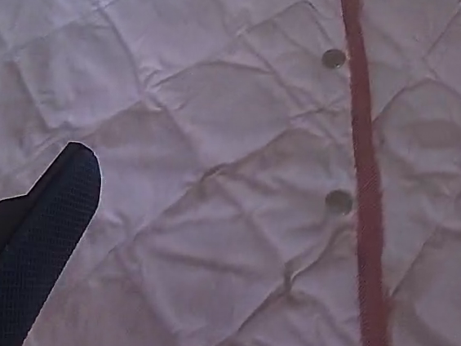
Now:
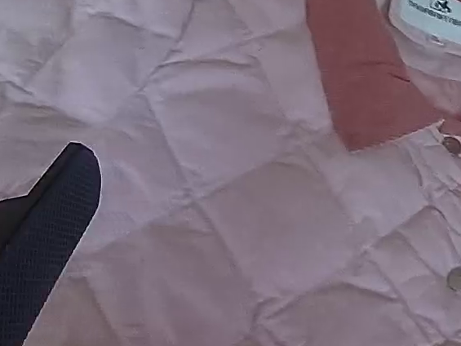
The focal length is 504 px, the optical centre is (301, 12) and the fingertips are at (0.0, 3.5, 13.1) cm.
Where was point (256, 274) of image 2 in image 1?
[144, 53]
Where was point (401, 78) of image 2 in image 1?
out of view
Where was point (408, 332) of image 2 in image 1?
[280, 99]
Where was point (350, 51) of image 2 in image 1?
out of view
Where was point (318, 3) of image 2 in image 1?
out of view
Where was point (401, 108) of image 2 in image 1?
out of view
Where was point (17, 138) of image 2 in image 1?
out of view
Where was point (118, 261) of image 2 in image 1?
[39, 48]
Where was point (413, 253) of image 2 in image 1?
[283, 35]
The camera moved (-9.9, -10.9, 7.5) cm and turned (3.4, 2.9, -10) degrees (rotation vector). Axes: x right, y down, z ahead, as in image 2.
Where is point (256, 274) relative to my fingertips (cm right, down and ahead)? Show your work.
Same point in image 1: (144, 53)
Lens distortion: too large to triangulate
Depth ≈ 23.0 cm
Right of the camera ≈ -2.3 cm
Down from the camera ≈ 13.3 cm
From the fingertips = (right, down, depth) − fingertips = (-2.3, 13.3, 23.0) − (0.0, 3.5, 13.1) = (-2.3, 9.8, 9.9) cm
Between the fingers? no
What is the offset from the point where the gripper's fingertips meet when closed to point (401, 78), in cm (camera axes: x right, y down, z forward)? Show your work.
Same point in image 1: out of view, so can't triangulate
Depth ≈ 33.9 cm
Right of the camera = (x − centre x) × depth / focal length = (401 − 301) × 33.9 / 504 = 6.7 cm
Down from the camera = (y − centre y) × depth / focal length = (78 − 12) × 33.9 / 504 = 4.4 cm
From the fingertips = (right, down, depth) − fingertips = (6.7, 4.4, 33.9) − (0.0, 3.5, 13.1) = (6.7, 0.9, 20.8) cm
Between the fingers? no
